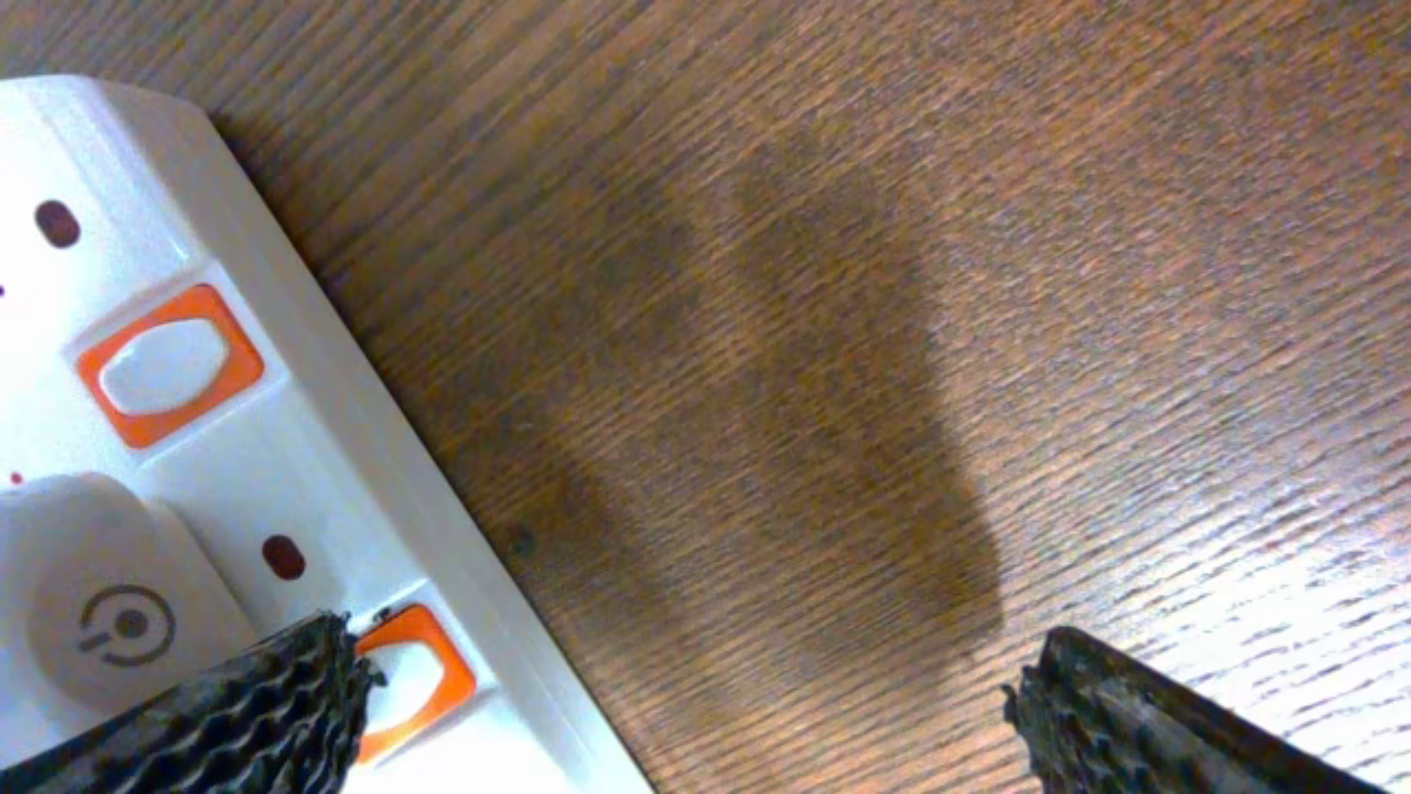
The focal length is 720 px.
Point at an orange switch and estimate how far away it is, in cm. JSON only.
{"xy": [408, 647], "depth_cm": 10.2}
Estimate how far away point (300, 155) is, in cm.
11.9
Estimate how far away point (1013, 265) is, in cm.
10.0
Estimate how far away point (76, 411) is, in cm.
10.0
